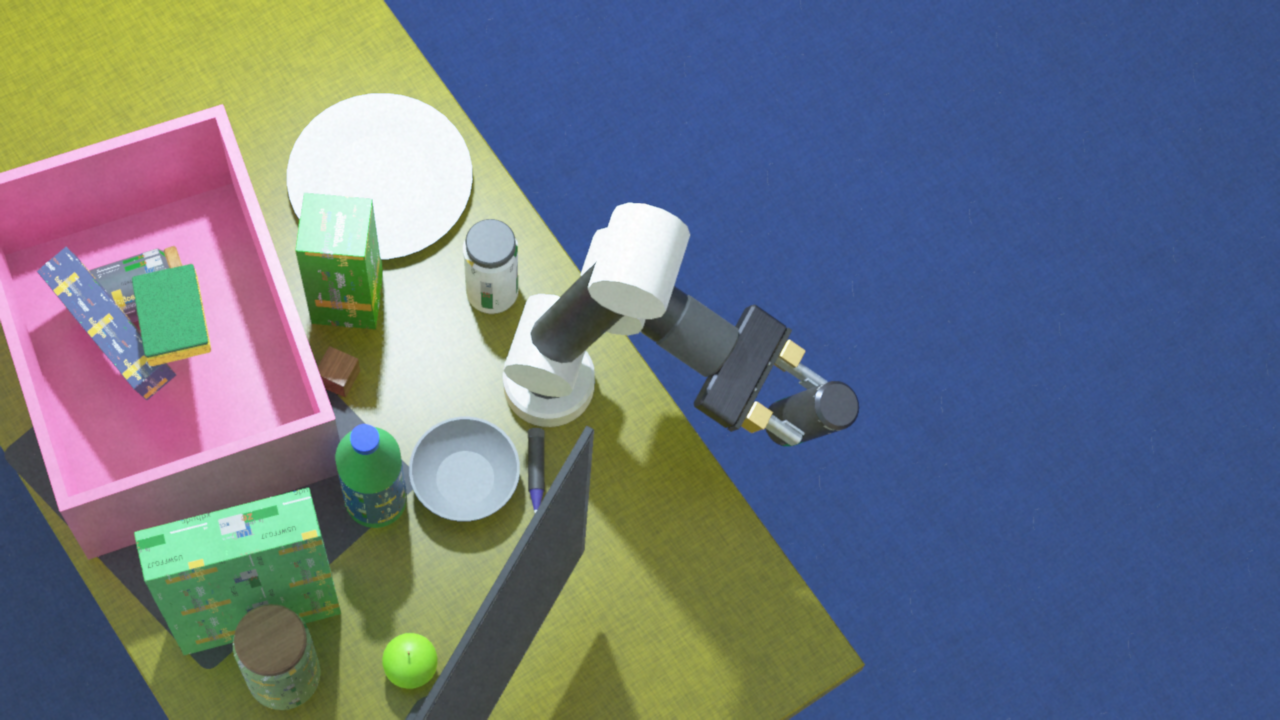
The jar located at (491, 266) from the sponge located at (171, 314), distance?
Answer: 0.35 m
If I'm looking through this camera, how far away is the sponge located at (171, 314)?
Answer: 2.54 m
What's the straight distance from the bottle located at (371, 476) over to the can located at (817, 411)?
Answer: 0.48 m
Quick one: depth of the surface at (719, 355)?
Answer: 2.48 m
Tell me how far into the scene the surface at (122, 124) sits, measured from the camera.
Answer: 2.79 m
